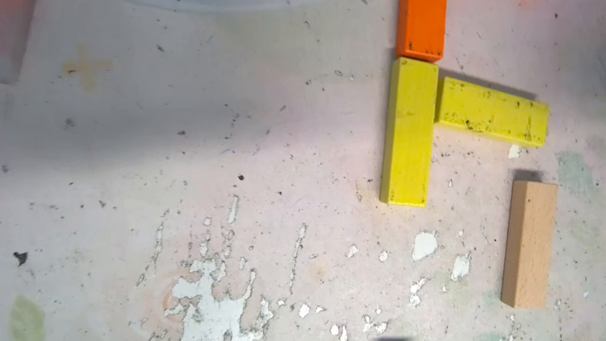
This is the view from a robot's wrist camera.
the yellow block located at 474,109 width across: 3.1 centimetres
